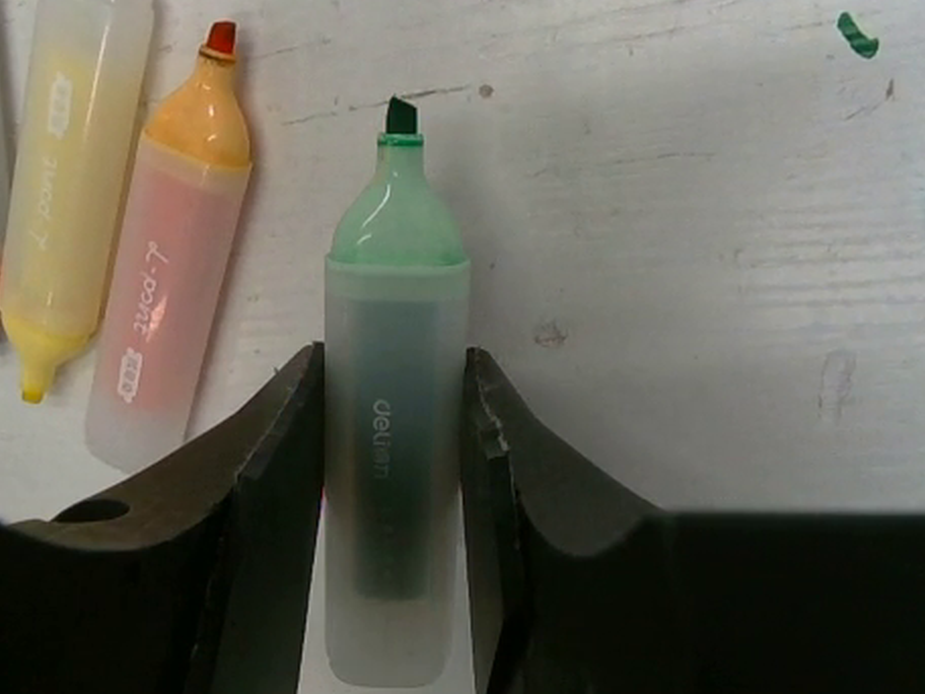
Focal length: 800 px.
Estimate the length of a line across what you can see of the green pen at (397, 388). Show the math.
True size: about 10.1 cm
Opposite edges: (397, 100), (397, 684)
Apparent size = 684 - 100 = 584 px
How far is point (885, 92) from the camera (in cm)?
12.7
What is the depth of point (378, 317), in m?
0.126
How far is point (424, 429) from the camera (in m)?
0.131
